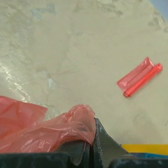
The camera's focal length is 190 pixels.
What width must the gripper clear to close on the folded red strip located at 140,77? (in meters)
0.042 meters
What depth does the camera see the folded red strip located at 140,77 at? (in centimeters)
43.4 centimeters
